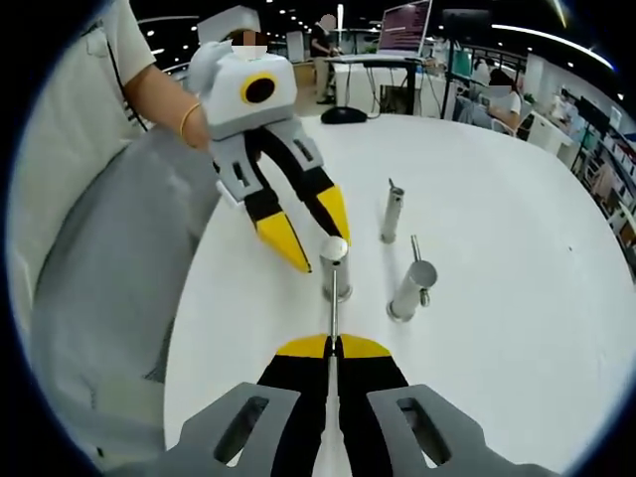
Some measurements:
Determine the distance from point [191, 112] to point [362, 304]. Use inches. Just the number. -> 10.5
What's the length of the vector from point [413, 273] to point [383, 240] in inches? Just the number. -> 3.9
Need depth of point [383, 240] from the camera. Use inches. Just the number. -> 8.5
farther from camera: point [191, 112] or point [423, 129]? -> point [423, 129]
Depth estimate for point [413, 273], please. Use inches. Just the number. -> 4.7
